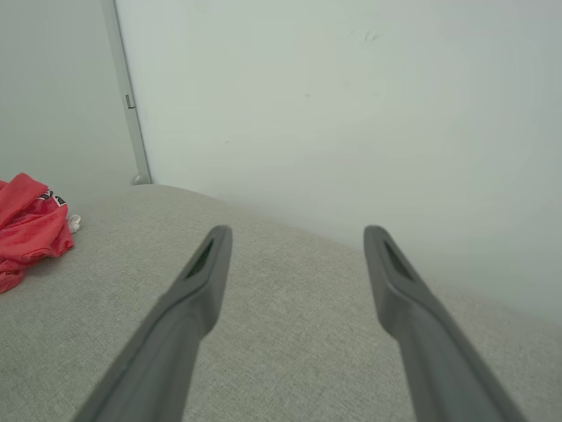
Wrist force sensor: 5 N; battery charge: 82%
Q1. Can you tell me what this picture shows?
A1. A two-fingered gripper reaches over a mostly bare, speckled grey surface with pale walls behind it and a bundle of red fabric at the left edge.

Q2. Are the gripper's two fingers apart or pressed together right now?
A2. Apart, so it's open

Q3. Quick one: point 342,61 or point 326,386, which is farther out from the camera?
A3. point 342,61

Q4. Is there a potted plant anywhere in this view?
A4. No, there is no potted plant in view.

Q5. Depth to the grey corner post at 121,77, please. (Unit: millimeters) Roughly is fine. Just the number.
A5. 878

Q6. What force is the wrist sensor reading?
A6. 5 N

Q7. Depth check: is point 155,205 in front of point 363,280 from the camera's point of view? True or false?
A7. False.

